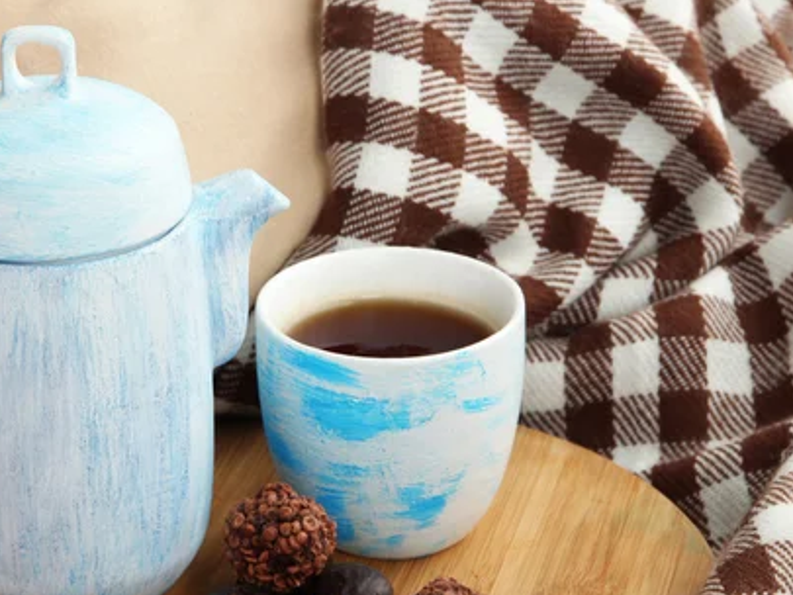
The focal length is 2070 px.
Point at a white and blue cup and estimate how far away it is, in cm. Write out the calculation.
Location: (392, 408)
Edges: (376, 247), (412, 556)
Apparent span = √((412 - 376)² + (556 - 247)²) = 311 px
True span ≈ 10.2 cm
Distance = focal length × true span / apparent span = 2070 × 10.2 / 311 = 67.9 cm
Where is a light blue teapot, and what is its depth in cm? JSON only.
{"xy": [55, 339], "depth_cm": 59.9}
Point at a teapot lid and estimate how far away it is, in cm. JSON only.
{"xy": [46, 165], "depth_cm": 58.3}
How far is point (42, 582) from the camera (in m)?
0.64
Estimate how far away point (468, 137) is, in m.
0.81
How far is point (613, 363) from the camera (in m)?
0.83
